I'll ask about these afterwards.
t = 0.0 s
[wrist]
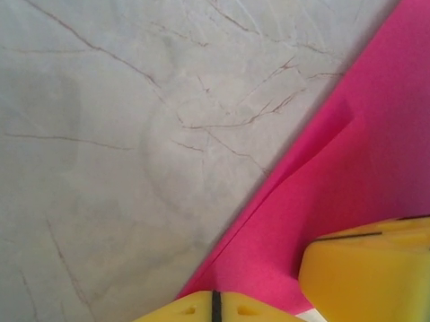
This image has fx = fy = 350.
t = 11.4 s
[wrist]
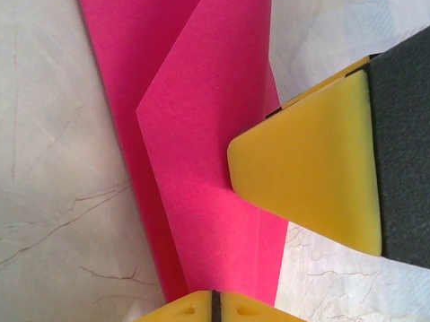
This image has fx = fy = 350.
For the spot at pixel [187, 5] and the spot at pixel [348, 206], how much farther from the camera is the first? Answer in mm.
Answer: 44 millimeters
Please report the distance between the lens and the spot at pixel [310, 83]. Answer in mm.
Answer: 198 millimeters
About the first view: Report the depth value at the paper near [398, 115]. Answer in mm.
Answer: 125 millimeters
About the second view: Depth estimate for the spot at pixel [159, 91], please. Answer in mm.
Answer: 94 millimeters
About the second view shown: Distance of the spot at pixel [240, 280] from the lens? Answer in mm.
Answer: 101 millimeters
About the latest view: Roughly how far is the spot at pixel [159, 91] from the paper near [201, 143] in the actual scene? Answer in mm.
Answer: 17 millimeters
